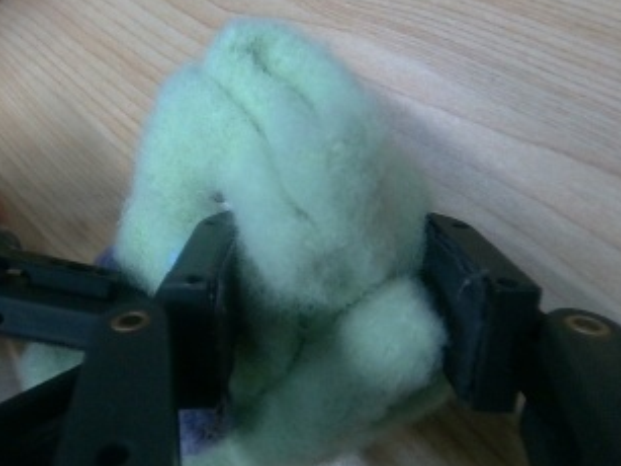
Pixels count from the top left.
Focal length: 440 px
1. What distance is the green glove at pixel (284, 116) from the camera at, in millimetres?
It's roughly 81 millimetres from the lens.
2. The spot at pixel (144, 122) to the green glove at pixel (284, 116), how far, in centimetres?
Close to 9.9 centimetres.
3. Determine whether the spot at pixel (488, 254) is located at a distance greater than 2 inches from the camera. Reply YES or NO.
YES
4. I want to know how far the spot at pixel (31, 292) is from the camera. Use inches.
The camera is 3.1 inches from the spot at pixel (31, 292).
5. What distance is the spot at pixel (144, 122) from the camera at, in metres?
0.160 metres, roughly.
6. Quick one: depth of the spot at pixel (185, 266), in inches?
2.8 inches, roughly.
